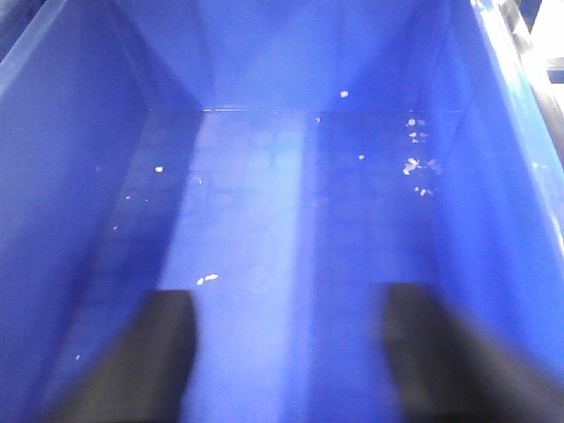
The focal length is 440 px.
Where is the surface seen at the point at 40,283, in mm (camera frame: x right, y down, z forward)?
(-181, 65, 331)

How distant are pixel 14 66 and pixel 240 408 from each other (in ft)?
0.98

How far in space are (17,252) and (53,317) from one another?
6.8 centimetres

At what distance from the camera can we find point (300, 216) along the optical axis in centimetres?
42.6

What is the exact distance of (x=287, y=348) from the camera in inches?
13.69

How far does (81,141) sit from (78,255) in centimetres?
10.0

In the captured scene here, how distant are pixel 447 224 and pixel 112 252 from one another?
307mm

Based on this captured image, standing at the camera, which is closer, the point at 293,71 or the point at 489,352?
the point at 489,352

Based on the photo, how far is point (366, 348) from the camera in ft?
1.13

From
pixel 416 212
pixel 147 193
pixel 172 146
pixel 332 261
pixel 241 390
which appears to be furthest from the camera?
pixel 172 146

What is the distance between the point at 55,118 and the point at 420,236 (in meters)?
0.33

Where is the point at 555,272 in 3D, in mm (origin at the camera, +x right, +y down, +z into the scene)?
(128, 36, 205)

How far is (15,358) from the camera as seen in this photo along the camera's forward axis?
30.3cm

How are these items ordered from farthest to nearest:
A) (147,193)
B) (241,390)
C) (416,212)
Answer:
1. (147,193)
2. (416,212)
3. (241,390)

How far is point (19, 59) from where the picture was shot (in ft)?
1.05

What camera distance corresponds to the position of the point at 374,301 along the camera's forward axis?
368 millimetres

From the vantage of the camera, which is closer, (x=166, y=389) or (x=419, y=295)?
(x=166, y=389)

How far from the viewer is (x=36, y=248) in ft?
1.07

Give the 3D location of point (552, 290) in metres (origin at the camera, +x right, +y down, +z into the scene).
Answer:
(0.129, 0.044, 0.208)

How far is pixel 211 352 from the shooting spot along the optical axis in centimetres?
35.0

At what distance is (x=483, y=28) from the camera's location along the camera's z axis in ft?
1.04

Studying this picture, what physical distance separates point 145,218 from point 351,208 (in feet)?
0.67

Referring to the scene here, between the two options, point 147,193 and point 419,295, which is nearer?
point 419,295
